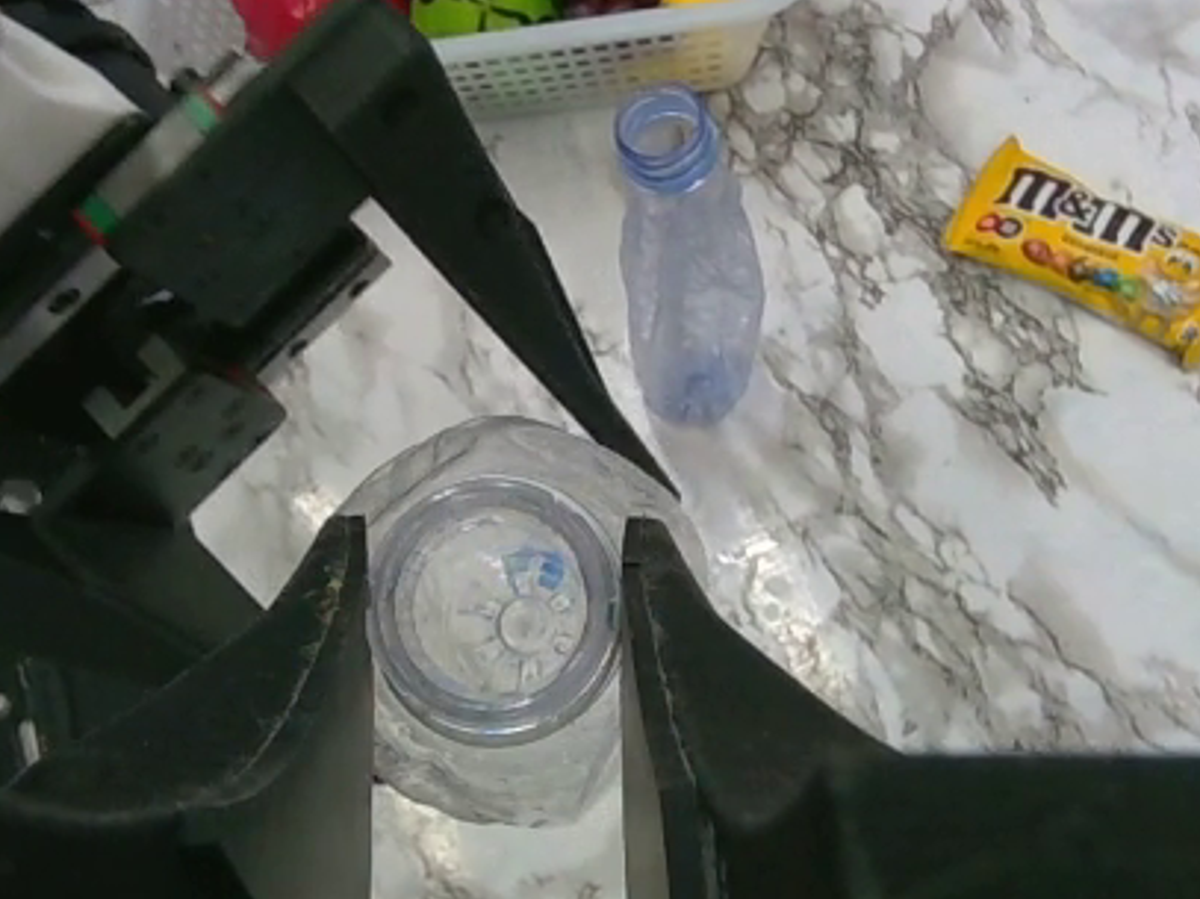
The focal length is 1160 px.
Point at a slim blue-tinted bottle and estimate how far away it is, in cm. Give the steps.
Position in the image: (691, 266)
Opposite edges: (622, 261), (757, 248)
Size in the image = sqrt((757 - 622)^2 + (261 - 248)^2) = 136 px
Actual size ≈ 5.1 cm
Depth = focal length * actual size / size in the image = 1160 * 5.1 / 136 = 43.5 cm
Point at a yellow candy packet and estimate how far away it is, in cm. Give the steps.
Position in the image: (1033, 222)
Opposite edges: (1073, 298), (1120, 203)
Size in the image = sqrt((1120 - 1073)^2 + (298 - 203)^2) = 106 px
Actual size ≈ 4.9 cm
Depth = focal length * actual size / size in the image = 1160 * 4.9 / 106 = 53.6 cm
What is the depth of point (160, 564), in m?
0.240
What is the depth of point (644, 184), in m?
0.368
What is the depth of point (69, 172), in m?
0.184
